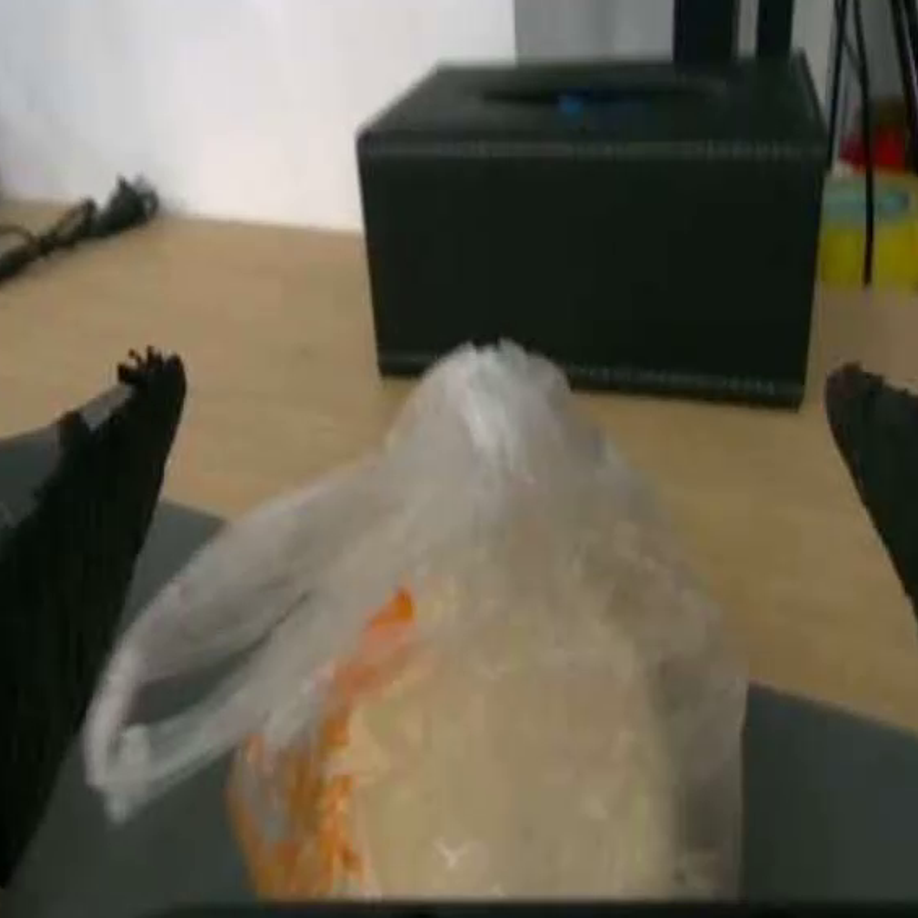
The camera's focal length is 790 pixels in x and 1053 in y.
Give the 3D distance separating the bag at column 483, row 691 and the black rectangular box at column 608, row 216. Tell me briefly.
I get 23.6 centimetres.

Please tell me how long the black rectangular box at column 608, row 216 is. Tell me briefly.
About 19.4 centimetres.

Looking at this photo, what's the depth of the black rectangular box at column 608, row 216? Answer in a sentence.
The camera is 33.3 centimetres from the black rectangular box at column 608, row 216.

